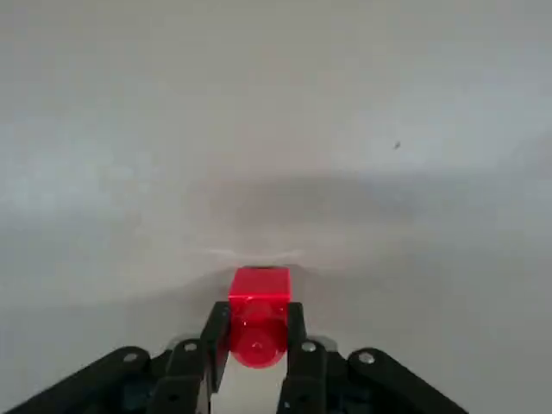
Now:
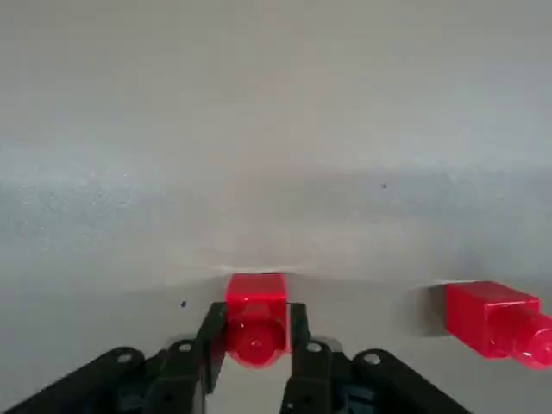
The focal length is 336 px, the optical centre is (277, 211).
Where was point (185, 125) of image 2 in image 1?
out of view
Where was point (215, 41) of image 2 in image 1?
out of view
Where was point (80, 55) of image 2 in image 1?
out of view
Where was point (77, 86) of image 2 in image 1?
out of view
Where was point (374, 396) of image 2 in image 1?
on the gripper
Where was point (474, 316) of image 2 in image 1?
out of view
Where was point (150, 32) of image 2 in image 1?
out of view
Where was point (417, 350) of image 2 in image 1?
out of view
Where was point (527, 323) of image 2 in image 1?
out of view
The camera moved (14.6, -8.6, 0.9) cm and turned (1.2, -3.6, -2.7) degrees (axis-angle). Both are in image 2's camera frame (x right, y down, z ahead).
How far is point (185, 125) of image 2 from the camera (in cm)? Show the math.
In image 1: out of view, so can't triangulate
Depth: about 19.8 cm
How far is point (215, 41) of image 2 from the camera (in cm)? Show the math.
In image 1: out of view, so can't triangulate
Depth: about 19.8 cm
